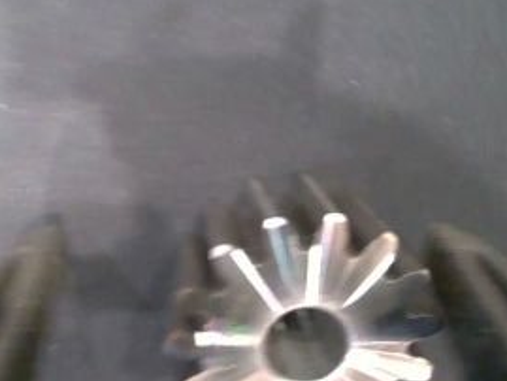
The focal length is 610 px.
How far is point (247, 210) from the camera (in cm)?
12.9
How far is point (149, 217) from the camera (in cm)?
13.3
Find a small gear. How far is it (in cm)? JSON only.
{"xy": [300, 344], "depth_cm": 11.1}
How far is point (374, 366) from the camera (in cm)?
11.0
